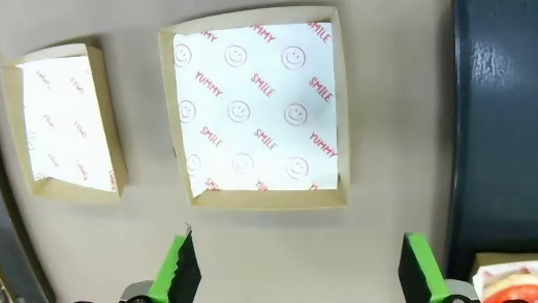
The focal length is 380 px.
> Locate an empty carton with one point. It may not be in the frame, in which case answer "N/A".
(260, 104)
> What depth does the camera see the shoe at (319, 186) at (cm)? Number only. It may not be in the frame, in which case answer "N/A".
N/A
